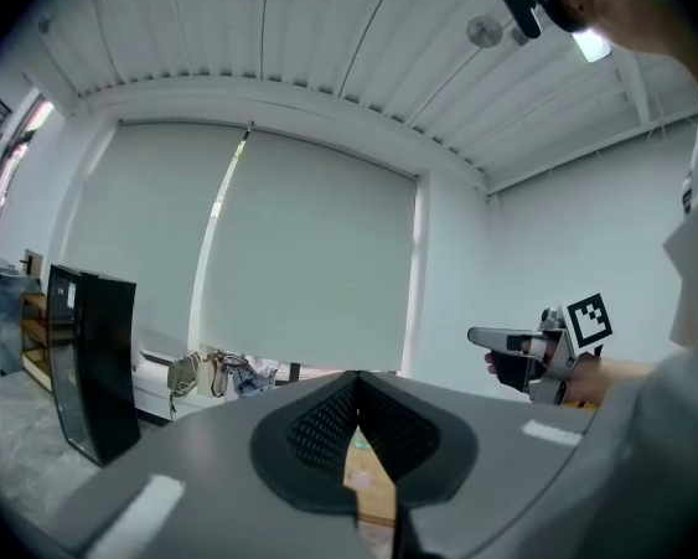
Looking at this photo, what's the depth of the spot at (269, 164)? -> 1367 mm.
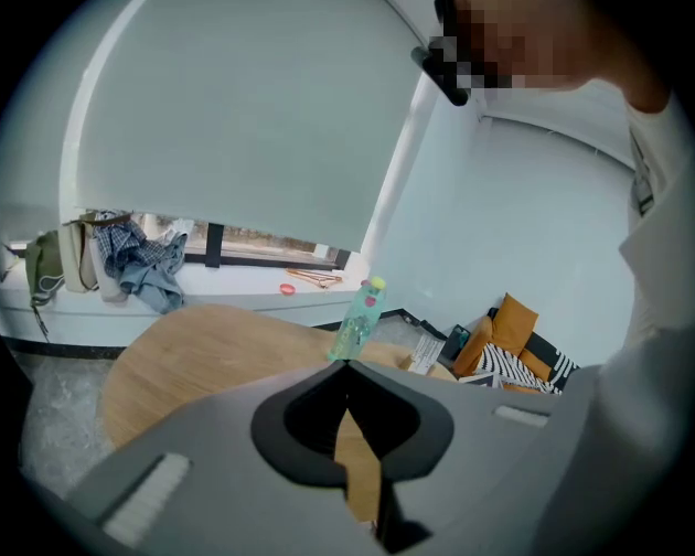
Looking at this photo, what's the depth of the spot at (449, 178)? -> 1256 mm.
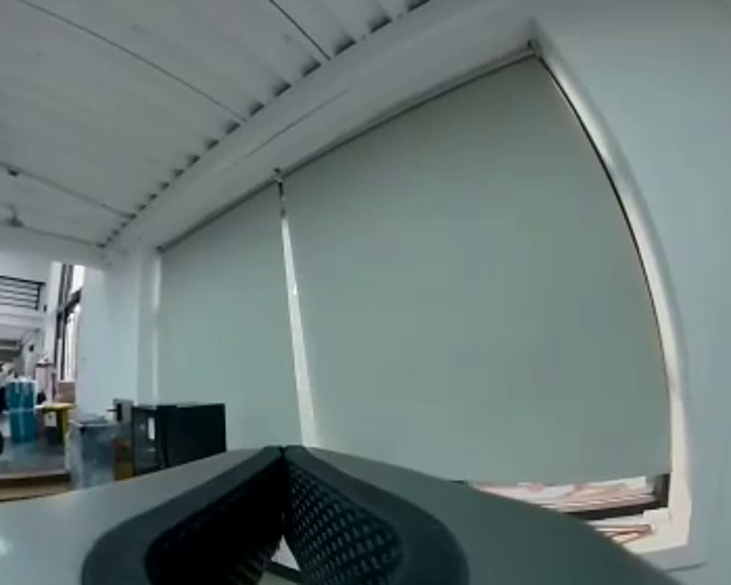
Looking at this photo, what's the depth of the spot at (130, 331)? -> 2532 mm.
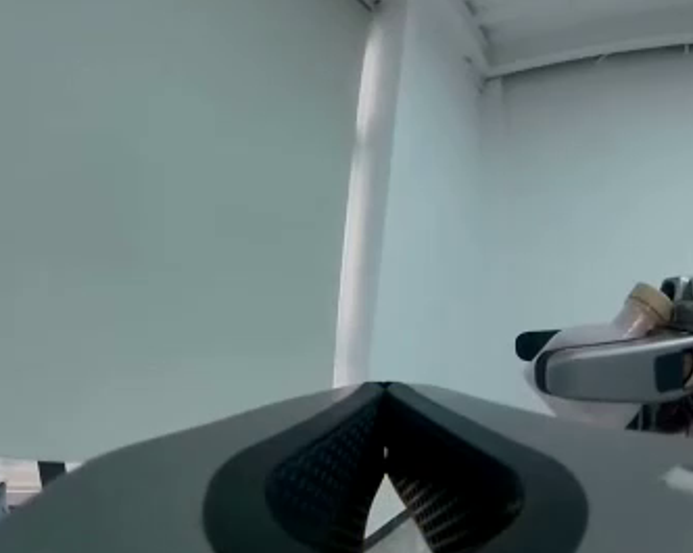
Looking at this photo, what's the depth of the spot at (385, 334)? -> 1155 mm.
